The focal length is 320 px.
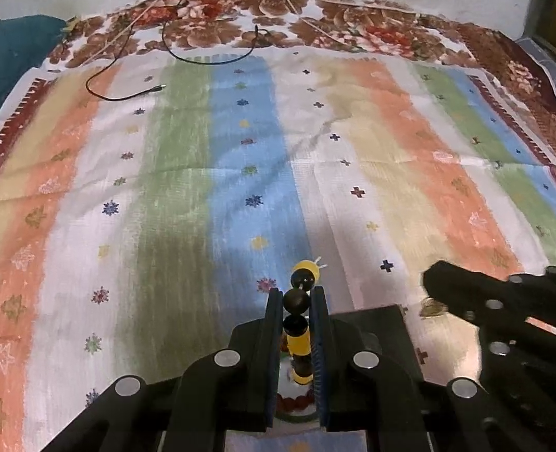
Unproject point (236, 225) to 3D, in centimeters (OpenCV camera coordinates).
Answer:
(-5.0, -0.1, 38.4)

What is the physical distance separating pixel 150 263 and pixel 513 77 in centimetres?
118.4

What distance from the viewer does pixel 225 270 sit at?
347 millimetres

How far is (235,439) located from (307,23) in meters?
0.934

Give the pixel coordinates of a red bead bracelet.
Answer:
(297, 401)

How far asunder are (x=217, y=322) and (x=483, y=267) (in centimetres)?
34.9

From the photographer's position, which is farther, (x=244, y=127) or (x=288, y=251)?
(x=244, y=127)

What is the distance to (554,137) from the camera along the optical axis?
65.0 cm

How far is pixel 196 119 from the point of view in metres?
0.505

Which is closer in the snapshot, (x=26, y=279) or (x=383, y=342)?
(x=383, y=342)

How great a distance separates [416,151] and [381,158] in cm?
7.9

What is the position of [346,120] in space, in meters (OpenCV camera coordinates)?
(0.119, -0.183, 0.527)

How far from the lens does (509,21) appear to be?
847mm

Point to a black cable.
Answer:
(155, 88)

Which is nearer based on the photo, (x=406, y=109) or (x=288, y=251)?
(x=288, y=251)

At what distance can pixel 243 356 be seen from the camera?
0.084m

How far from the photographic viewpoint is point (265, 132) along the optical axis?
496mm

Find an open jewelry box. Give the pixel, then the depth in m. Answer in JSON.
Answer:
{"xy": [392, 317], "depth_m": 0.259}

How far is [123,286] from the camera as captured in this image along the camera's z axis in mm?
317

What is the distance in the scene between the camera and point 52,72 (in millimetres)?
609

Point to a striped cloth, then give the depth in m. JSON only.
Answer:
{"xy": [342, 168], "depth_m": 0.453}
